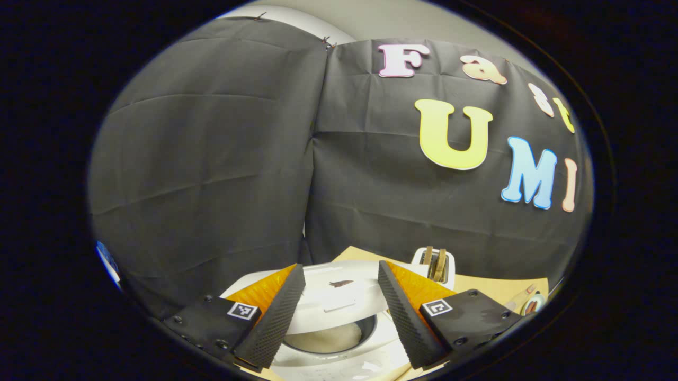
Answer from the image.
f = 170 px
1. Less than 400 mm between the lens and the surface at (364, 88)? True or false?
False.
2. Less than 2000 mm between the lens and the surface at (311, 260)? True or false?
True.
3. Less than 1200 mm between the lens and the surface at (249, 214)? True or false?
True.
